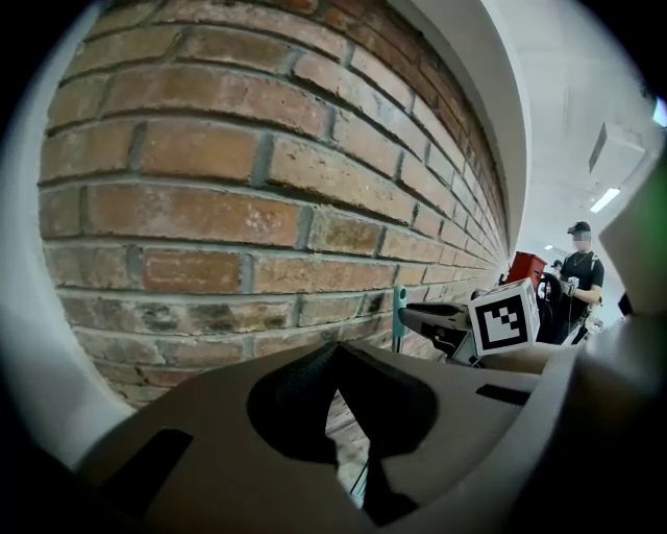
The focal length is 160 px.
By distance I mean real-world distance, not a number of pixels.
Report the point-to-point distance between the point at (248, 267) and the point at (372, 134). Use a full sentence.
=> The point at (248, 267) and the point at (372, 134) sit about 21.6 centimeters from each other.
So how far away from us is the point at (480, 275) in this picture? Use a full sentence.
=> The point at (480, 275) has a depth from the camera of 84.0 centimeters.
is the point at (464, 231) more distant from the lens than the point at (248, 267)
Write 1 for yes and 0 for no.
=> 1
Compute the depth of the point at (326, 156) in camera coordinates. Use a full sentence.
=> Relative to the camera, the point at (326, 156) sits at a depth of 14.7 centimeters.
Say which is nearer to the lens: the point at (248, 245) or the point at (302, 339). Use a full sentence.
=> Between the point at (248, 245) and the point at (302, 339), the one more in the foreground is the point at (248, 245).
